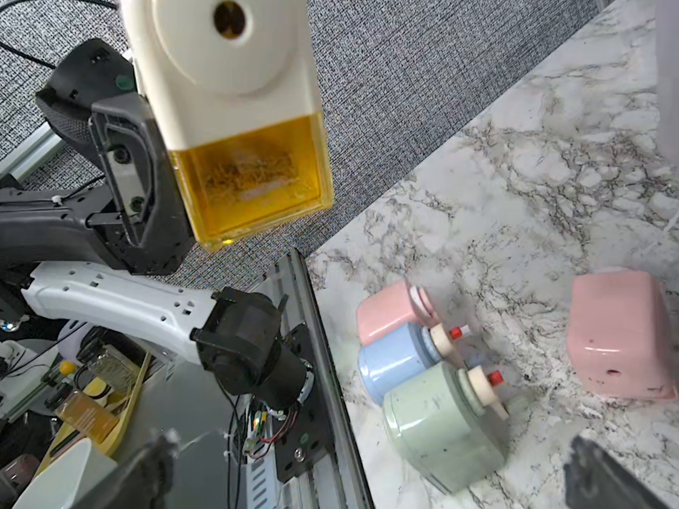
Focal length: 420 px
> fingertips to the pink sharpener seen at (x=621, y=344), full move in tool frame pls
Right by 0.158m, down by 0.089m and forward by 0.145m
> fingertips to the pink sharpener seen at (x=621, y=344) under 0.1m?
Nope
